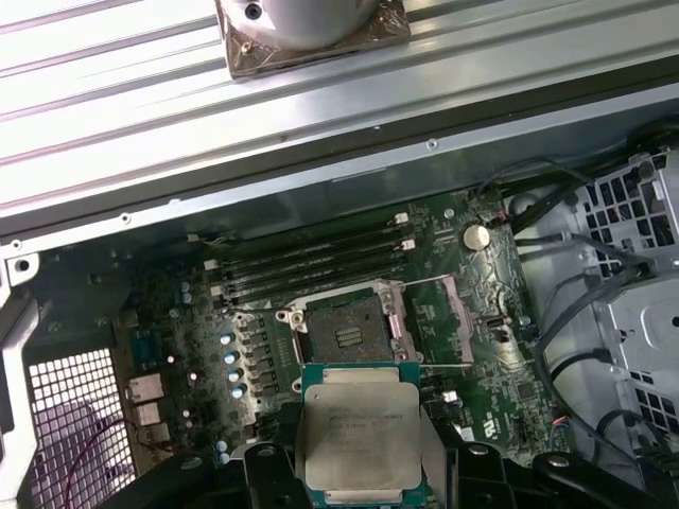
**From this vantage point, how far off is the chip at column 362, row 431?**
15.4 cm

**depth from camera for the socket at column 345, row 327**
32.2 cm

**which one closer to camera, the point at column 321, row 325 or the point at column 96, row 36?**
The point at column 321, row 325

